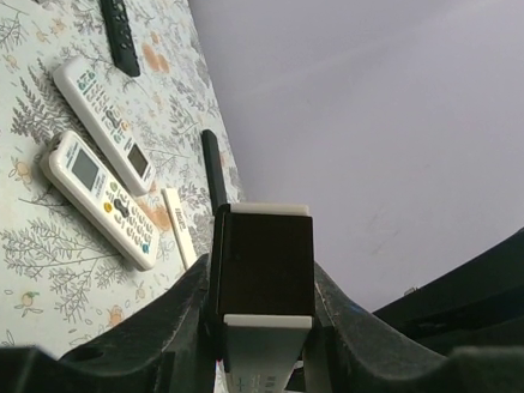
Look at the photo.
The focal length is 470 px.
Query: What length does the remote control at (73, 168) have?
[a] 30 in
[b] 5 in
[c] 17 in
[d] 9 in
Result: [b] 5 in
